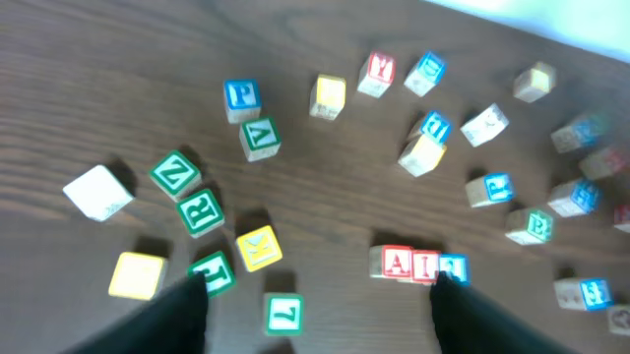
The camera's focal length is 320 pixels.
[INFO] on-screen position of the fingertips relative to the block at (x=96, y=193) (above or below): below
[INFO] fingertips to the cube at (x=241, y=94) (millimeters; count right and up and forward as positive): [-70, 11, 227]
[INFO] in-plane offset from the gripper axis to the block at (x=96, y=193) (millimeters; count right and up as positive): [-168, -45]
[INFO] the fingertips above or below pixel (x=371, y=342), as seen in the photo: above
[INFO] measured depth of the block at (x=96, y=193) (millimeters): 242
